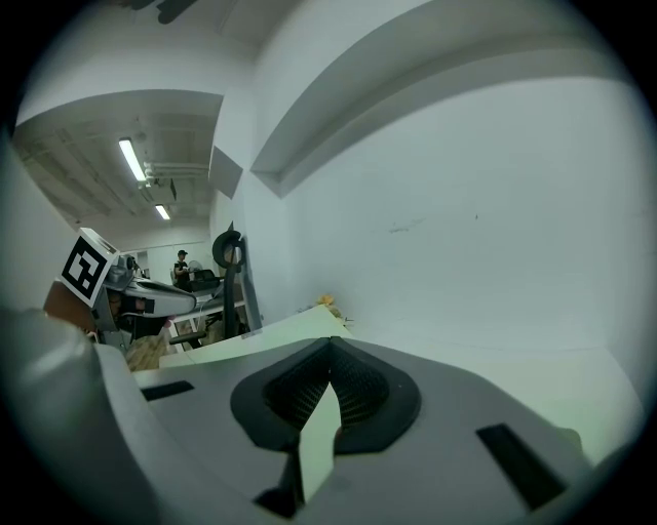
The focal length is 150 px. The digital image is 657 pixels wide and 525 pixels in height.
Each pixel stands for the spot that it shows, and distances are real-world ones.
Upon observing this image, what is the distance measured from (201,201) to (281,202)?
14.418 feet

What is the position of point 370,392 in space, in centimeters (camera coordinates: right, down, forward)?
(2.1, 6.8, 6.6)

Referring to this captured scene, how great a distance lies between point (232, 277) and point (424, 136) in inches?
27.15

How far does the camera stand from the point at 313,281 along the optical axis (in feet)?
2.052

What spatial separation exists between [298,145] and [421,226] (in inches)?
21.97

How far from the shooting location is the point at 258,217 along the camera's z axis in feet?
2.194

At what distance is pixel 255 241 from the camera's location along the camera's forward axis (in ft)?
2.169

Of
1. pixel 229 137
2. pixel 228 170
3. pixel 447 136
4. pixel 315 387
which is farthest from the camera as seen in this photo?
pixel 228 170

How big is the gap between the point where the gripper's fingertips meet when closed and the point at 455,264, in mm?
311

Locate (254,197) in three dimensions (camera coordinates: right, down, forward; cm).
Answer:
(-36.0, -30.7, 65.6)

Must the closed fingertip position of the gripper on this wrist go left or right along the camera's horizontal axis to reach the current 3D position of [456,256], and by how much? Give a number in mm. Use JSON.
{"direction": "right", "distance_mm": 262}

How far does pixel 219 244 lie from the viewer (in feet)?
1.771

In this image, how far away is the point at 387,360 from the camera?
0.241 feet

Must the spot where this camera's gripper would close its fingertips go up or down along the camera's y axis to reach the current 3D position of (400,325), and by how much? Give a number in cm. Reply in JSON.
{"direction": "down", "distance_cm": 11.4}

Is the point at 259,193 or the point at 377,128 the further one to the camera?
the point at 259,193

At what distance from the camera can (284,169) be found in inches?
26.54

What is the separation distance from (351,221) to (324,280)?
24.0 centimetres

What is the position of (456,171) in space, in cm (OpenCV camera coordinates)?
(25.1, -18.1, 23.3)

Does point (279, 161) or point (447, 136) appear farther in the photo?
point (279, 161)

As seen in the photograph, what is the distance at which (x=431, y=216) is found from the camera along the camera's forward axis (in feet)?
0.950

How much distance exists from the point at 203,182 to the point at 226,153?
3.538m

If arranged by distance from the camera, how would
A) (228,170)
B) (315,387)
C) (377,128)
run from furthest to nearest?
(228,170)
(377,128)
(315,387)

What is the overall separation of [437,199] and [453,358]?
36.0 cm

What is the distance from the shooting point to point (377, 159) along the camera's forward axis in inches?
13.86

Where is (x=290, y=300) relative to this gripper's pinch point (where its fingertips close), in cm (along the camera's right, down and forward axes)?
(-19.8, 14.3, 65.3)

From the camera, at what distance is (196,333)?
2.416ft

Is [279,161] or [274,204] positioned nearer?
[279,161]
